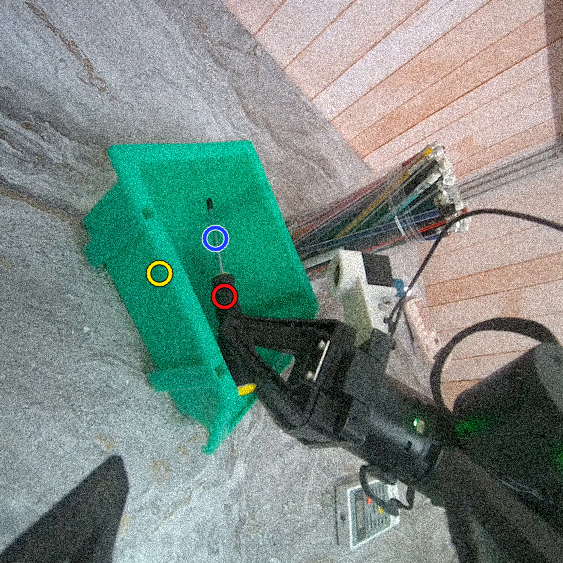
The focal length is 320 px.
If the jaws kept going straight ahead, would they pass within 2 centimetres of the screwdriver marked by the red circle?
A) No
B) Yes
A
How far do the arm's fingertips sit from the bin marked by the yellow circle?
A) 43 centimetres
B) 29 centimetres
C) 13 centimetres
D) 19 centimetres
C
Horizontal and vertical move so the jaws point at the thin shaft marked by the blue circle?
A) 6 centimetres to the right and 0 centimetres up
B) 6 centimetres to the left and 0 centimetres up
B
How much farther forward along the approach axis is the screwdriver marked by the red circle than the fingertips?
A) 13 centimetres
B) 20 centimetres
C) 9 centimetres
A
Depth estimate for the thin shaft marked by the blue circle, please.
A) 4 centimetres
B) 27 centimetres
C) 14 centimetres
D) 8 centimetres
B
